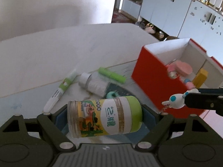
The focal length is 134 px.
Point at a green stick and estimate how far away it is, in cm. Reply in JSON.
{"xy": [112, 75], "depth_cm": 35.4}
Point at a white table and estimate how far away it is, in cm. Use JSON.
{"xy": [27, 63], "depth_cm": 35.3}
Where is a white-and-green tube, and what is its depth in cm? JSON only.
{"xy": [61, 87], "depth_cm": 29.3}
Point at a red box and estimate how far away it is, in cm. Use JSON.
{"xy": [153, 84], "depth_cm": 30.8}
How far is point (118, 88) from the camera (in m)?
0.339
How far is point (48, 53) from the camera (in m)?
0.396
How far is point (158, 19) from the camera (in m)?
2.090
